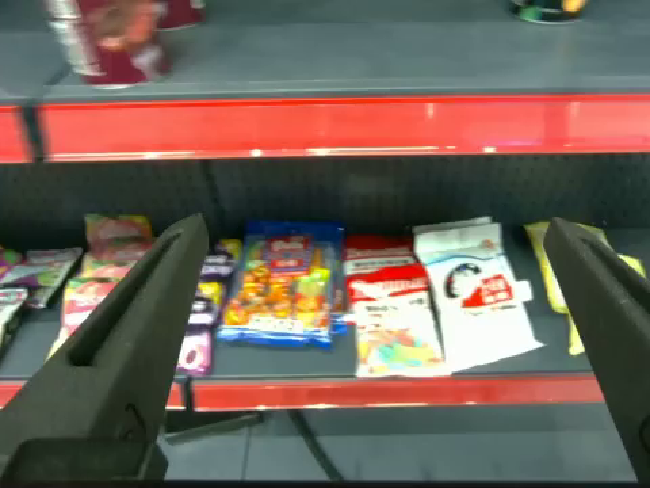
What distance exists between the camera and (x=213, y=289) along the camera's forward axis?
0.700 m

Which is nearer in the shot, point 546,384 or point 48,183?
point 546,384

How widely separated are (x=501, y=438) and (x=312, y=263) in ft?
1.892

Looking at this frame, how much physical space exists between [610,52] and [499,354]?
402 mm

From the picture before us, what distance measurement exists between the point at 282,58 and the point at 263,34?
2.59 inches

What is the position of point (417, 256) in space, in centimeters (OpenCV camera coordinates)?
(14.4, 2.1, 68.9)

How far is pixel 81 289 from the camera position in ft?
2.267

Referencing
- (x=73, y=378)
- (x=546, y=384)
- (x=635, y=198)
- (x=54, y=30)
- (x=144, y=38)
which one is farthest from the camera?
(x=635, y=198)

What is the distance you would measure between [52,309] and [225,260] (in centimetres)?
27.8

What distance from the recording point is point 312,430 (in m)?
0.940

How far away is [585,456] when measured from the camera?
0.876 m

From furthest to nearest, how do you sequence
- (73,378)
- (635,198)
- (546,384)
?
(635,198), (546,384), (73,378)

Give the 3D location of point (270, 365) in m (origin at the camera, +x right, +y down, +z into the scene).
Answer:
(-0.076, 0.168, 0.618)

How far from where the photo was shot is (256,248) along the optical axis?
0.726 metres

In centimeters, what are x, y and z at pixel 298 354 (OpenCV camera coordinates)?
(-3.7, 15.5, 62.4)

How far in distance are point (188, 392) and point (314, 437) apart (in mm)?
409

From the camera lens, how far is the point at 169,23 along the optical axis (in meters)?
0.422

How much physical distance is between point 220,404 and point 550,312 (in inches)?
19.85

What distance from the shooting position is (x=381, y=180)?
2.387 ft

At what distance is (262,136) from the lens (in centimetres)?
31.8

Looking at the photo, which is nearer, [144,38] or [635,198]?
[144,38]

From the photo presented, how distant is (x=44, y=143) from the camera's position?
13.27 inches
